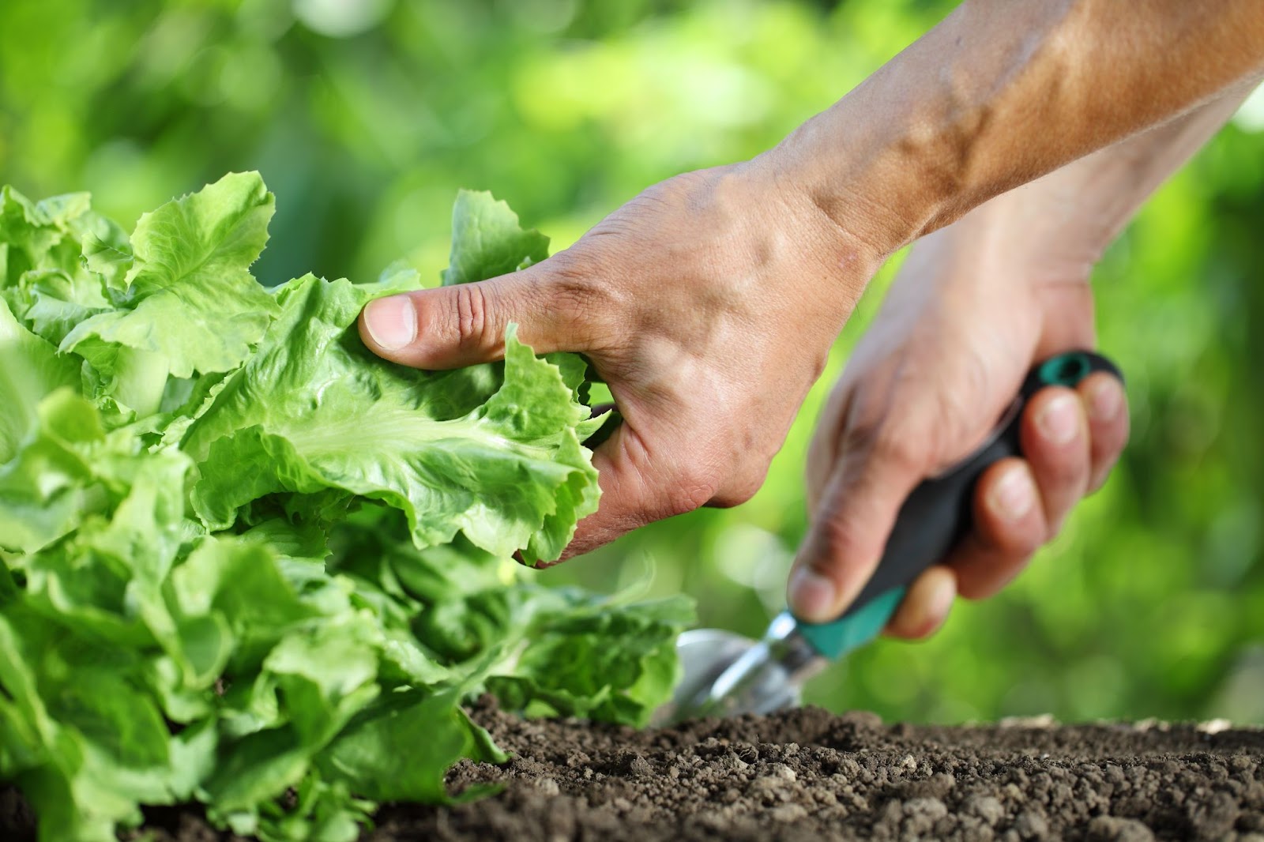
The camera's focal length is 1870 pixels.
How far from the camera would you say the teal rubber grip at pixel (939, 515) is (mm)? About 657 mm.
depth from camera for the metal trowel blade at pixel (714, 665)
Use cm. About 63.7 cm.
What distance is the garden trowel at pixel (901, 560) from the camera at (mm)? About 647 mm.
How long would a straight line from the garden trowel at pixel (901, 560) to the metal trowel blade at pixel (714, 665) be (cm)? About 7.5 cm.
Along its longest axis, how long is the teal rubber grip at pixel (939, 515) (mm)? About 140 mm.
